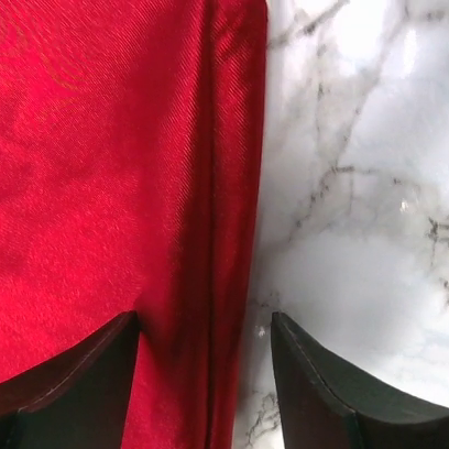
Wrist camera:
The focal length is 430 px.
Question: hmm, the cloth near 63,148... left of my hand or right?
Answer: left

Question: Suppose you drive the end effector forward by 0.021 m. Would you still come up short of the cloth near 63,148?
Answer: yes

